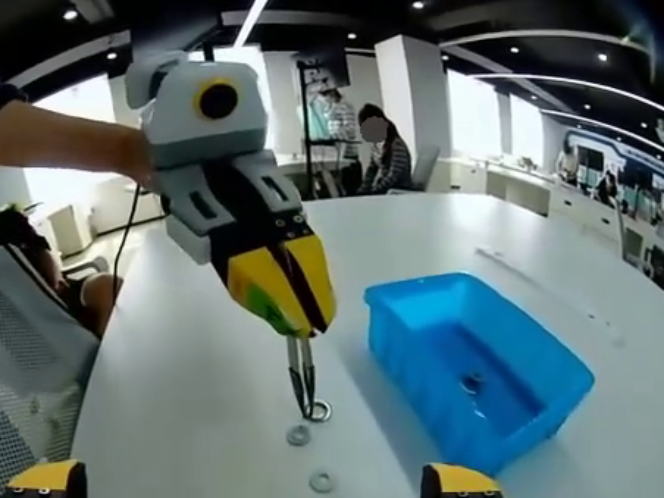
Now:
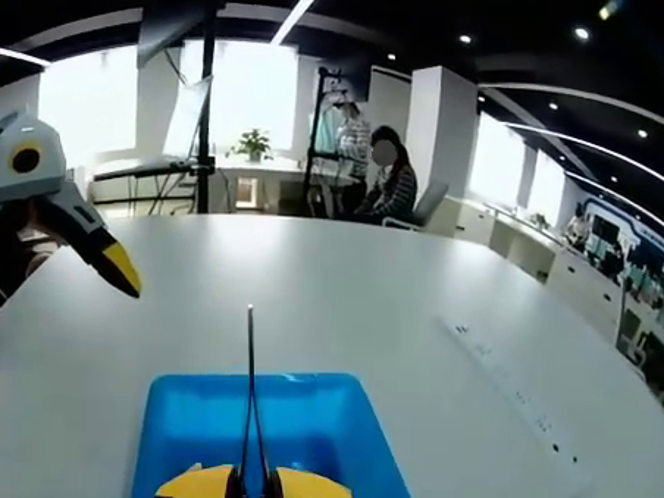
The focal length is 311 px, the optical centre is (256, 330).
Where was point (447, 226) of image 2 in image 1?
[444, 188]
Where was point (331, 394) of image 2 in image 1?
[458, 286]
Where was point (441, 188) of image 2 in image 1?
[433, 152]
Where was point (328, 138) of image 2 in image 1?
[321, 126]
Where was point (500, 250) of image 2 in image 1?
[501, 197]
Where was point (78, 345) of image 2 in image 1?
[233, 311]
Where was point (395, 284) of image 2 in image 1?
[439, 233]
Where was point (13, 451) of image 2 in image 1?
[233, 397]
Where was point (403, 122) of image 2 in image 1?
[378, 96]
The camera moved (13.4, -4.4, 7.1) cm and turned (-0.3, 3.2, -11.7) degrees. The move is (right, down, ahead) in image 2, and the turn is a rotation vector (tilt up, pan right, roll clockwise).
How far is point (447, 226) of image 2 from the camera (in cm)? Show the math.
In image 1: (444, 188)
Lens distortion: too large to triangulate
Estimated depth ≈ 301.2 cm
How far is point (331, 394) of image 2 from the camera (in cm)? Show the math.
In image 1: (458, 286)
Lens distortion: too large to triangulate
Estimated depth ≈ 18.4 cm
